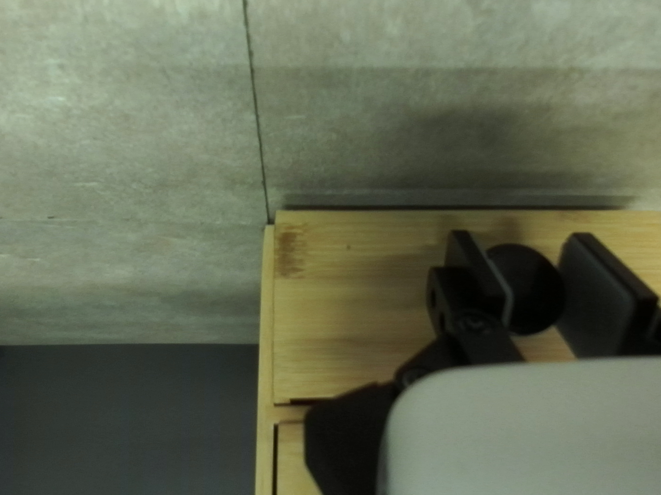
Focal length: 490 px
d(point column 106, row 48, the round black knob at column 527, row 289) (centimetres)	13.8
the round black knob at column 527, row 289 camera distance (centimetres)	15.6
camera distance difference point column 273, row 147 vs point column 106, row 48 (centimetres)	4.4
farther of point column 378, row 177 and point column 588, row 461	point column 378, row 177
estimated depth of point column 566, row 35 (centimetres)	12.3
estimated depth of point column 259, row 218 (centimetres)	21.6
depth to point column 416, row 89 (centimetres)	14.0
